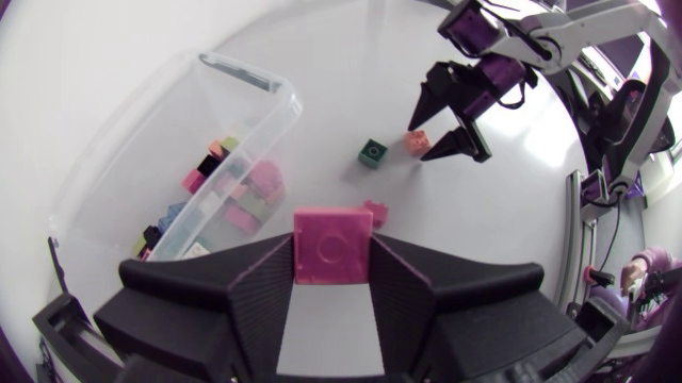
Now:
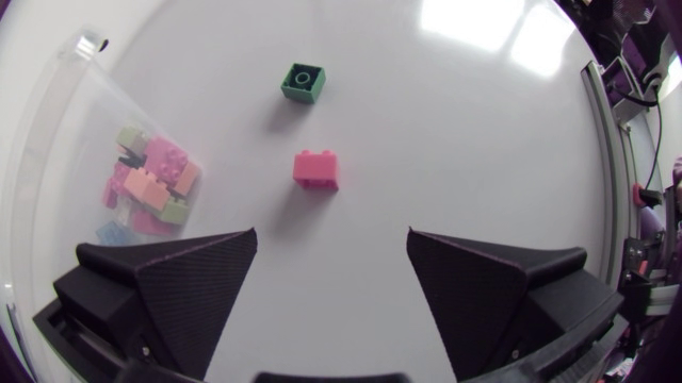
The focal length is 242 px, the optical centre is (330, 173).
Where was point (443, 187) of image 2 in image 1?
[445, 242]
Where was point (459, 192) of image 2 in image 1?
[454, 247]
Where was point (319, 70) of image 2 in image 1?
[385, 149]
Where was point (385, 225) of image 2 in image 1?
hidden
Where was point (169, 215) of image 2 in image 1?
[261, 216]
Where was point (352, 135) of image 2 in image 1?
[397, 197]
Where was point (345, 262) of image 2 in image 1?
hidden
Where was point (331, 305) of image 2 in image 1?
[361, 301]
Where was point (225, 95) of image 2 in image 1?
[312, 140]
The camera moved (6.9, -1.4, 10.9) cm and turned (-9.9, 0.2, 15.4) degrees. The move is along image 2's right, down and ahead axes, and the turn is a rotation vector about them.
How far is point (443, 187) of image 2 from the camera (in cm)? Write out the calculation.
Match in image 1: (445, 242)
Lens distortion: too large to triangulate
Estimated depth ≈ 18.9 cm
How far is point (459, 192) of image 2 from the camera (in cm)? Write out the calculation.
Match in image 1: (454, 247)
Lens distortion: too large to triangulate
Estimated depth ≈ 18.6 cm
